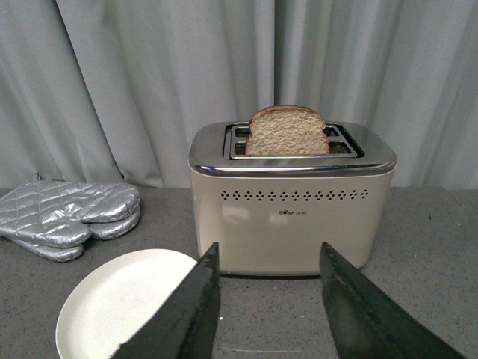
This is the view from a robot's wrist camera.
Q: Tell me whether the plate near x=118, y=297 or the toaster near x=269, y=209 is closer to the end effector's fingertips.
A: the toaster
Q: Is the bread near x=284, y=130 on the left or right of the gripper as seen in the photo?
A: right
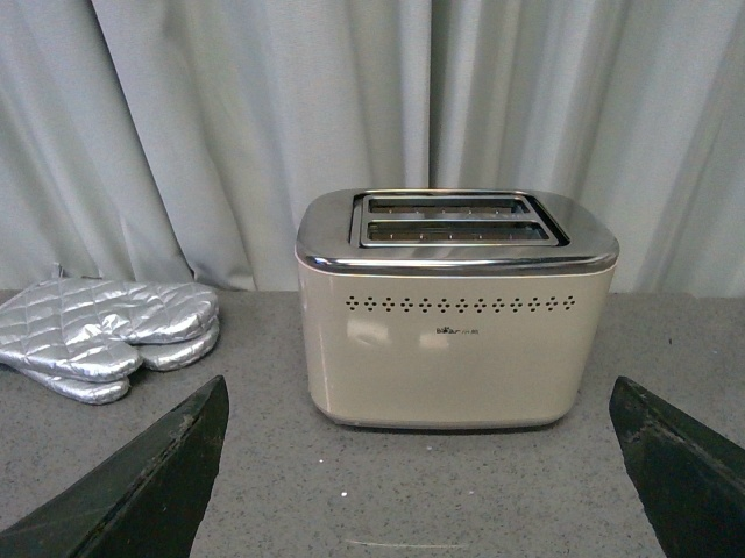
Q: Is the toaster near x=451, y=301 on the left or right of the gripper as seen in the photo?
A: right
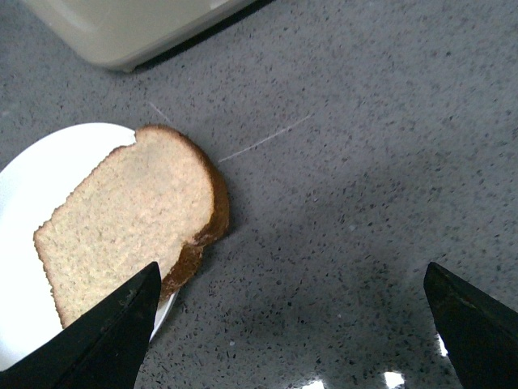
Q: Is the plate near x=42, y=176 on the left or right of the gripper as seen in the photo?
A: left
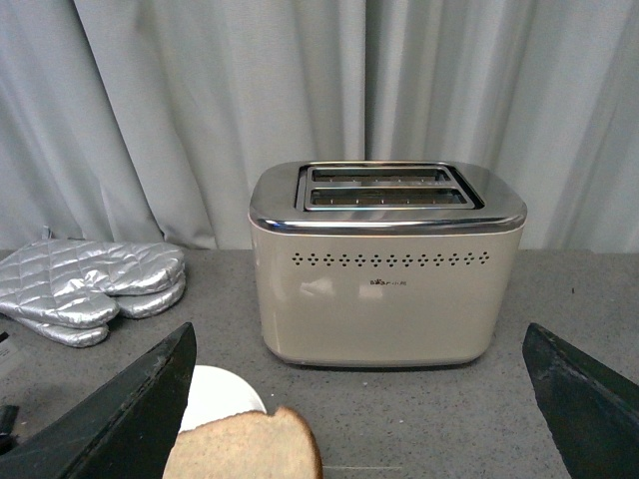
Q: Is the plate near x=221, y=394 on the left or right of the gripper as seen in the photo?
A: left
